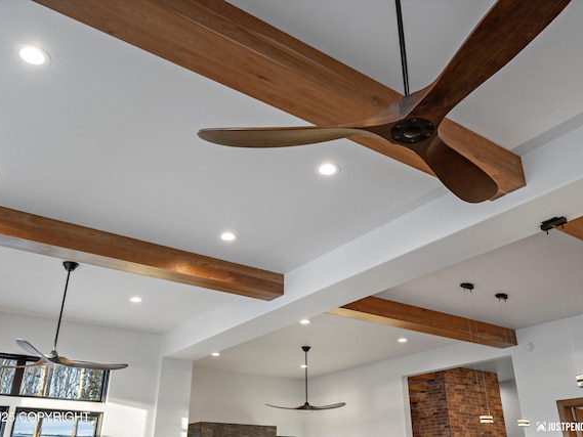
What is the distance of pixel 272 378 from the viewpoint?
371 inches

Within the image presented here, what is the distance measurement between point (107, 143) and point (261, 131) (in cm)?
178

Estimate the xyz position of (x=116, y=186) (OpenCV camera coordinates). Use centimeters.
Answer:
(-116, -21, 362)

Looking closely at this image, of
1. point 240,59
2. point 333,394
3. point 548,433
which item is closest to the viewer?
point 240,59

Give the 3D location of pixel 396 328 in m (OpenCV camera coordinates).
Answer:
(1.25, 1.31, 6.42)

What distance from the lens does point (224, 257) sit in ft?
15.4

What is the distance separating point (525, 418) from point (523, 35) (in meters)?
6.06

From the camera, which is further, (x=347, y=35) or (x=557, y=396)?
(x=557, y=396)

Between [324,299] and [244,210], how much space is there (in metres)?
1.25

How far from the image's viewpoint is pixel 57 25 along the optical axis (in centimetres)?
232

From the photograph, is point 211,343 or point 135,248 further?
point 211,343

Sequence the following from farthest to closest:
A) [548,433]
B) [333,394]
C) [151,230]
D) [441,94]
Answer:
[333,394] → [548,433] → [151,230] → [441,94]

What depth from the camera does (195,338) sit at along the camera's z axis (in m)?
6.29

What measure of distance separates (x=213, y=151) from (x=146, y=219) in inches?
44.8

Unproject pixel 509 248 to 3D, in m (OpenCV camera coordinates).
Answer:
(1.79, 0.24, 4.37)

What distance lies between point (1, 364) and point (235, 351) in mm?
2908

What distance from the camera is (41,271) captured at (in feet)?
16.5

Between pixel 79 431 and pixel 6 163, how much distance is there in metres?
4.10

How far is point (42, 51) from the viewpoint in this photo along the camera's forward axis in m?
2.48

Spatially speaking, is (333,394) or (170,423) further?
(333,394)

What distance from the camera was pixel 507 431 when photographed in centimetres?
977

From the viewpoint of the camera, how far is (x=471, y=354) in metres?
7.00

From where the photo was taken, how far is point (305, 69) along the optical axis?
2357 millimetres
